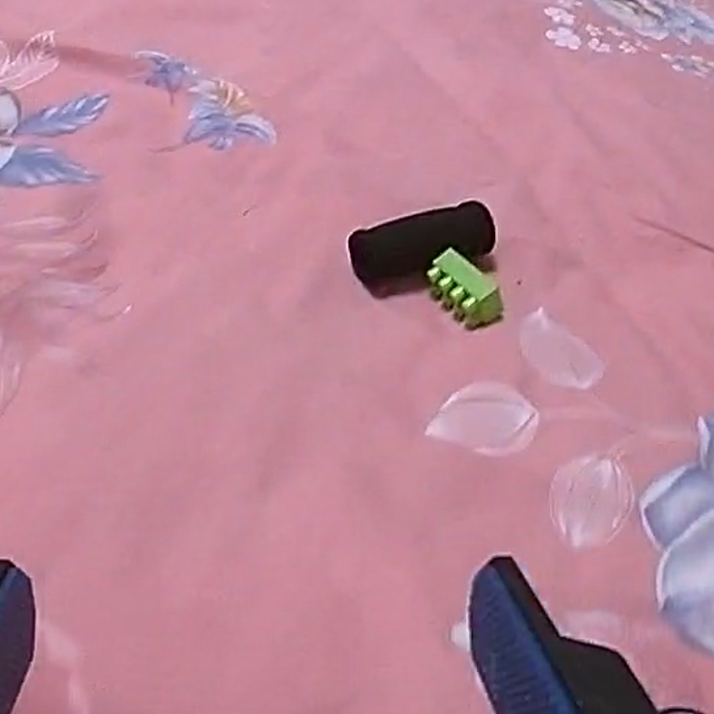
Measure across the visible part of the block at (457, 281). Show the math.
Actual size ≈ 4.9 cm
Edges: (435, 259), (498, 322)
Size in pixels = sqrt((498 - 435)^2 + (322 - 259)^2) = 89 px
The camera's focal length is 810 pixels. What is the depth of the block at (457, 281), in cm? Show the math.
Distance from the camera = focal length * actual size / size in pixels = 810 * 4.9 / 89 = 44.6 cm
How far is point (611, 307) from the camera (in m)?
0.440
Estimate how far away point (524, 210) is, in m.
0.496
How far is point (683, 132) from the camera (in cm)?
58.5
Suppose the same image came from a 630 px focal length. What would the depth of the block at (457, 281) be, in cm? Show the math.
Distance from the camera = focal length * actual size / size in pixels = 630 * 4.9 / 89 = 34.7 cm
